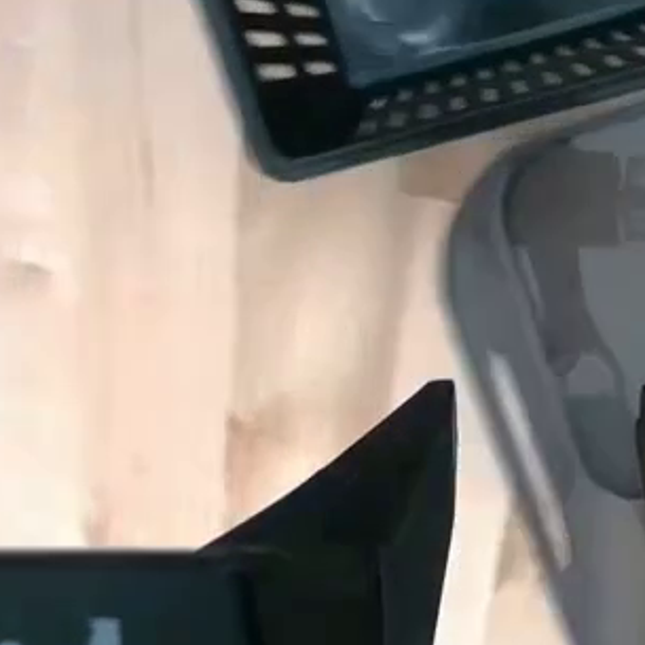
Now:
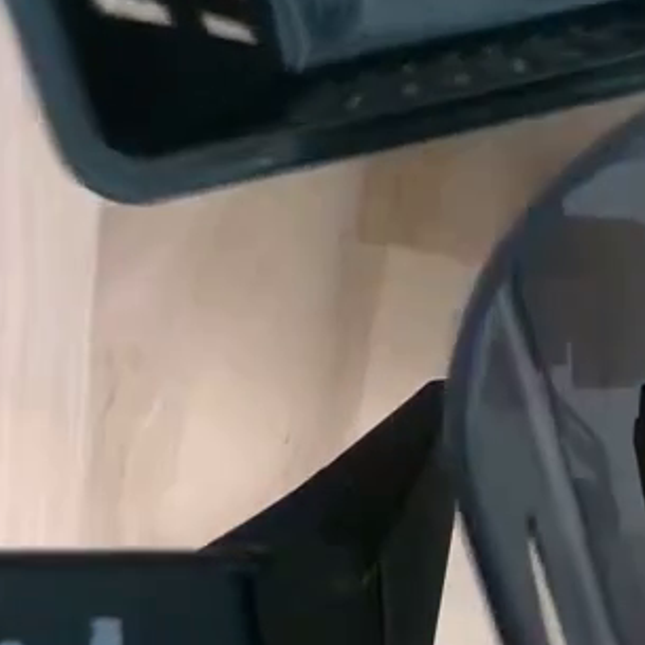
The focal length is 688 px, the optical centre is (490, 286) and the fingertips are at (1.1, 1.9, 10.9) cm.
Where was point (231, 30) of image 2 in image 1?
[322, 68]
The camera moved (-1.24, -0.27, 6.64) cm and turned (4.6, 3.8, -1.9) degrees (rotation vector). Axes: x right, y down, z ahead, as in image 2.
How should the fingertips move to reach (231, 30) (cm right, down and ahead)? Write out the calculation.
In image 1: (322, 68)
Lens distortion: small
Corrected for the turn = (322, 68) rotated by (-4.6, -3.8, 1.9) degrees = (284, 118)
Disparity in y = 118 - 30 = 88 px
Pixels from centre = 118 - 286 = -168 px
Depth = (focal length * move down - pixels from centre * move ahead) / disparity = (688 * (-0.27) - (-168) * 6.64) / 88 = (-185.76 - (-1115.52)) / 88 = 929.76 / 88 = 10.6 cm
Right of the camera = (x - centre x) * depth / focal length = (231 - 490) * 10.6 / 688 = -4.0 cm
Down from the camera = (y - centre y) * depth / focal length = (30 - 286) * 10.6 / 688 = -3.9 cm
From the fingertips = (right, down, depth) - fingertips = (-4.0, -3.9, 10.6) - (1.1, 1.9, 10.9) = (-5.1, -5.8, -0.3) cm
Would the fingertips close on that exact spot? no
